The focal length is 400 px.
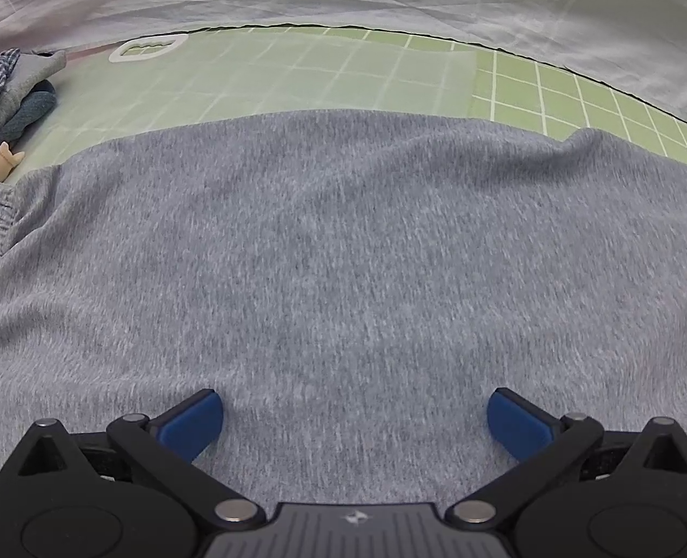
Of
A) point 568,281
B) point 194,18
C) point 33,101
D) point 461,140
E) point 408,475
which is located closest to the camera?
point 408,475

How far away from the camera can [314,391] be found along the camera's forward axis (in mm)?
149

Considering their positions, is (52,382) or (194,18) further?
(194,18)

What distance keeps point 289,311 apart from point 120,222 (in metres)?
0.116

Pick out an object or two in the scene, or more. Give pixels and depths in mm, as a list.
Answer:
- grey sweatpants (355, 256): 185 mm
- green grid mat (599, 94): 278 mm

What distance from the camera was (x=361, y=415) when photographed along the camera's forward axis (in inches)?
5.69

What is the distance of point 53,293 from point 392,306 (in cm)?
17.4

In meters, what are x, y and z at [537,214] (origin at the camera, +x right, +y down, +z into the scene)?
(0.102, -0.035, 0.200)

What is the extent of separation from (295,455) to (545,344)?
0.110 metres

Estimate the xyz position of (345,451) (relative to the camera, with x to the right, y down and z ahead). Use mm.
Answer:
(1, 61, 137)

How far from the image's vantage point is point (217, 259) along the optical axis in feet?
0.615

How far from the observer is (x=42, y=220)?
0.207 m

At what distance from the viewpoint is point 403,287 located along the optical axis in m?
0.176

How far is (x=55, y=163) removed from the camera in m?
0.246

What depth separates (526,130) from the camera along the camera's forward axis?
0.225 meters

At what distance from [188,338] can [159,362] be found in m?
0.016

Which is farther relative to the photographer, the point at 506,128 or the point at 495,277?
the point at 506,128

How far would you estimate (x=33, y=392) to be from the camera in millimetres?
147
